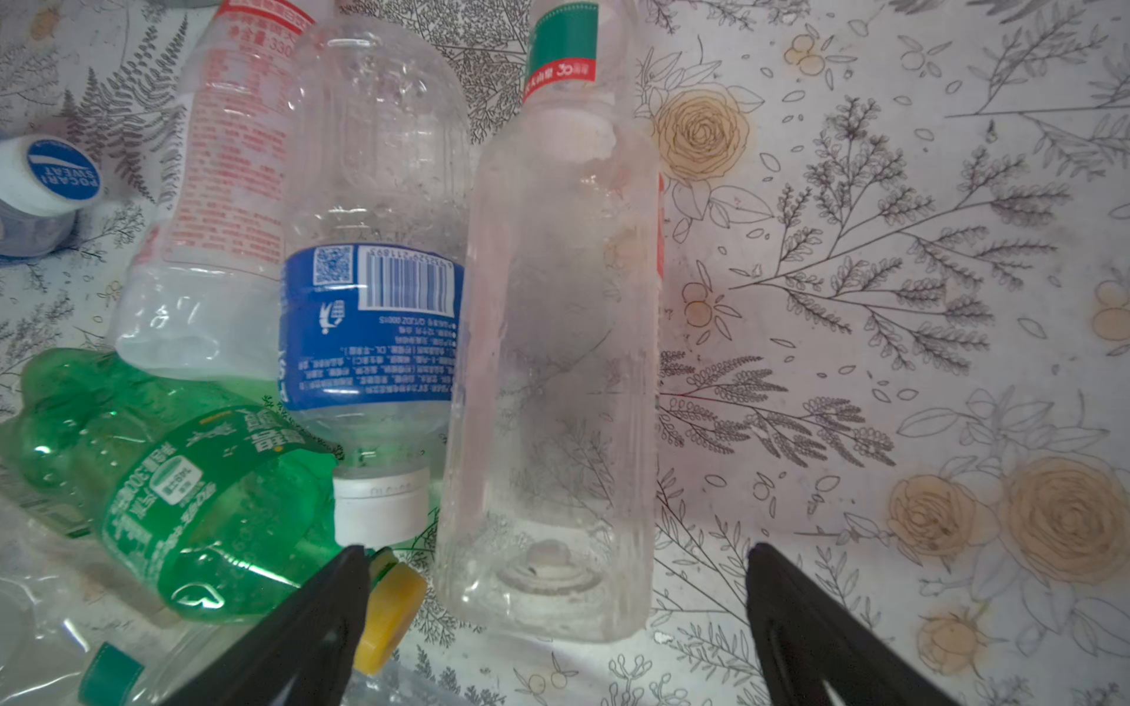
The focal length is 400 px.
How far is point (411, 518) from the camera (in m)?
0.133
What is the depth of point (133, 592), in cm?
18.8
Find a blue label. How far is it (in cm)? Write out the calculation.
Position in the image: (371, 300)
Edges: (370, 402), (372, 244)
Size in pixels = sqrt((372 - 370)^2 + (402 - 244)^2) = 158 px
Actual size ≈ 4.4 cm
Distance from the camera = focal length * actual size / size in pixels = 400 * 4.4 / 158 = 11.1 cm
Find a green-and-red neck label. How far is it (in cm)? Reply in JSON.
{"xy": [562, 35], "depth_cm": 13.0}
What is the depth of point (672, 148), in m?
0.169
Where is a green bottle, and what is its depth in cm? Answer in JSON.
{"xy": [198, 481], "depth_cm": 12.5}
